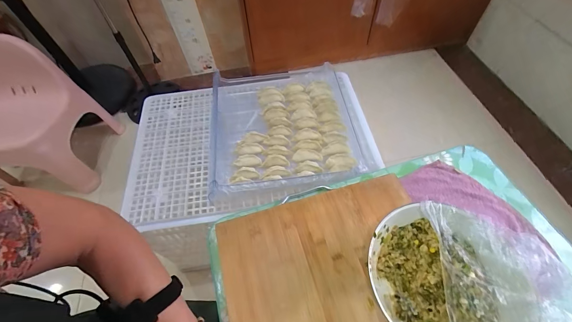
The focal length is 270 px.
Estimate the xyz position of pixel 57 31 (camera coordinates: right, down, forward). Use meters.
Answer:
(-1.100, -0.624, 1.290)

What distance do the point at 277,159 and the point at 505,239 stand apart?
462mm

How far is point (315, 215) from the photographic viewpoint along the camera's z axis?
1.588 feet

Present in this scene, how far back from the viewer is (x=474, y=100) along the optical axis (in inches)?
56.10

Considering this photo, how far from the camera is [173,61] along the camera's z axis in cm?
132.6

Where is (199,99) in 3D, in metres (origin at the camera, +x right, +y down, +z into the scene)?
(-0.269, -0.192, 0.832)

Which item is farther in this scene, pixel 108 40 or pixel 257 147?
pixel 108 40

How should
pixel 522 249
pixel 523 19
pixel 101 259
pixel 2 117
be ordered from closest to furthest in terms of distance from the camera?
1. pixel 101 259
2. pixel 522 249
3. pixel 2 117
4. pixel 523 19

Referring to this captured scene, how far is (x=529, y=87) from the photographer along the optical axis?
1.206 meters

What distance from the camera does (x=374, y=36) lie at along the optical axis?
1346 mm

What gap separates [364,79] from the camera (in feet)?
4.943

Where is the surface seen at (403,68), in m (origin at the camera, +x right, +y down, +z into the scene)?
(0.640, -0.504, 1.453)

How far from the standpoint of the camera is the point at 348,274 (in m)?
0.430

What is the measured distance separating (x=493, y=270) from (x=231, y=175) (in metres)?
0.528

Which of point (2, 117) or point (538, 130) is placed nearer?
point (2, 117)

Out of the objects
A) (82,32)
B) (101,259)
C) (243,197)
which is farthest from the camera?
(82,32)

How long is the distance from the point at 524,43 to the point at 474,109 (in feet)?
1.172

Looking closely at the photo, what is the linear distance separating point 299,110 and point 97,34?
1.128m

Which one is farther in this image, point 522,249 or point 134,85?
point 134,85

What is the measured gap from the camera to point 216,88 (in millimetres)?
840

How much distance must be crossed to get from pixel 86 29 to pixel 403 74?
5.241 feet

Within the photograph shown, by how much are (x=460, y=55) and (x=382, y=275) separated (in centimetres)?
143.4

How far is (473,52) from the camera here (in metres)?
1.340
